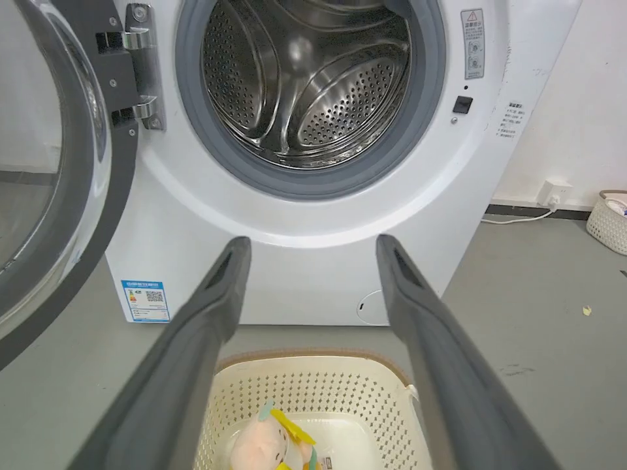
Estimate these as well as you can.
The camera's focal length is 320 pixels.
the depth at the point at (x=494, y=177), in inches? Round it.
Somewhere near 18 inches.
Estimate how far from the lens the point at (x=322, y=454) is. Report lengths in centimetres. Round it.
It's 48 centimetres away.
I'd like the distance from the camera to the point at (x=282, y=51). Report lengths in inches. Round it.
Somewhere near 27 inches.
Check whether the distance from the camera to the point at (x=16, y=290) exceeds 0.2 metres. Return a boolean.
True
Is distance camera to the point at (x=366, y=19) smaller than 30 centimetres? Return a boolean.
False
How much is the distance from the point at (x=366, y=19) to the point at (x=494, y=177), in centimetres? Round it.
Around 43 centimetres.
